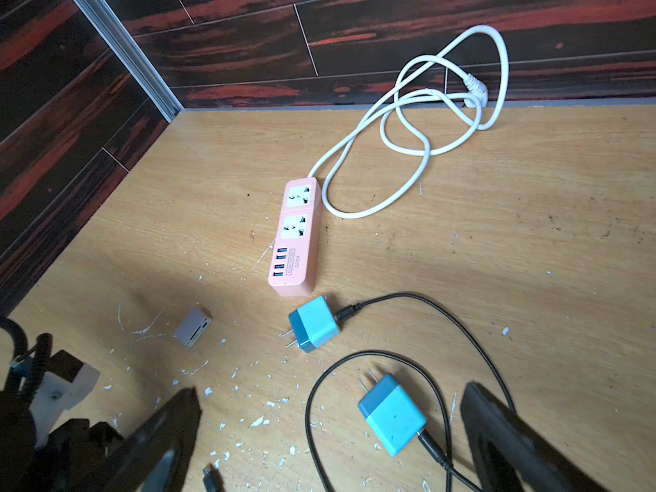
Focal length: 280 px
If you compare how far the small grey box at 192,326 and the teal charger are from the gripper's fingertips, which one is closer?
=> the teal charger
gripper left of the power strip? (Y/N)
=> N
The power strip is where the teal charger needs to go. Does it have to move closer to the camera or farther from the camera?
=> farther
